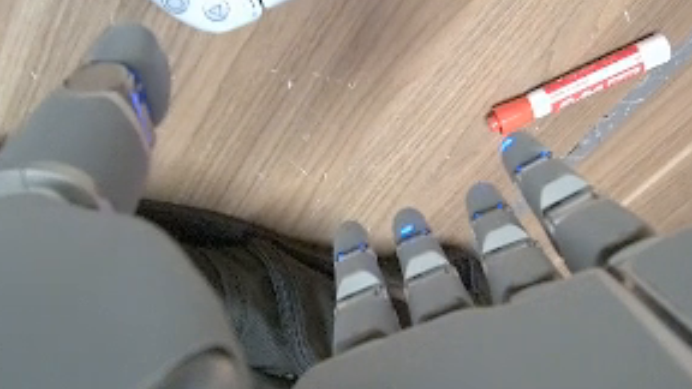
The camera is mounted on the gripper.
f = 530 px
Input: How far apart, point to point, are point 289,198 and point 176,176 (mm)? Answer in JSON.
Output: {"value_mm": 76}
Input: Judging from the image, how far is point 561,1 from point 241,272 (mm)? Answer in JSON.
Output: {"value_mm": 244}
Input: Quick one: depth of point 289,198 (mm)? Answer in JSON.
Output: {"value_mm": 375}
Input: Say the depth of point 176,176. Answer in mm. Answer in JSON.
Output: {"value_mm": 342}
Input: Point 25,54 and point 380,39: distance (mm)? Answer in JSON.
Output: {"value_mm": 182}
